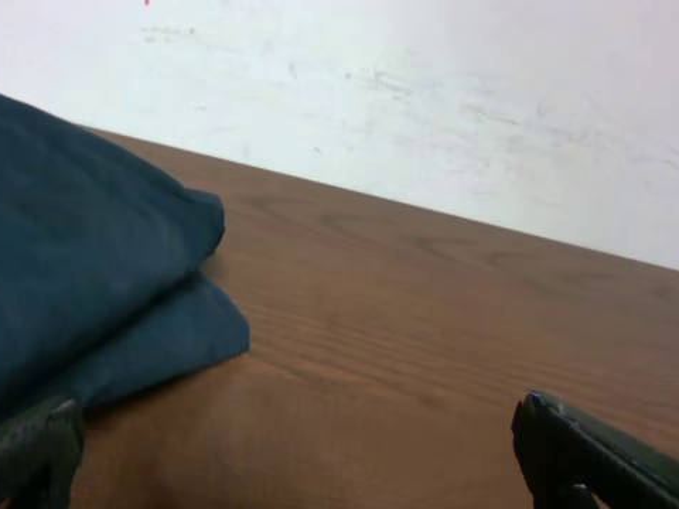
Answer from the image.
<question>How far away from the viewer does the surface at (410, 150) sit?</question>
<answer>about 59.0 centimetres</answer>
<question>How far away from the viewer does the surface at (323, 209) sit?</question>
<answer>about 54.6 centimetres</answer>
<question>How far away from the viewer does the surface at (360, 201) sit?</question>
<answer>about 59.5 centimetres</answer>
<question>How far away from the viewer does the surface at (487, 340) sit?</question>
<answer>about 42.9 centimetres</answer>
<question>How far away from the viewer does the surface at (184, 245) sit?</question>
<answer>about 26.5 centimetres</answer>
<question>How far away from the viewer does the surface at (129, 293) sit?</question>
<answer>about 20.2 centimetres</answer>
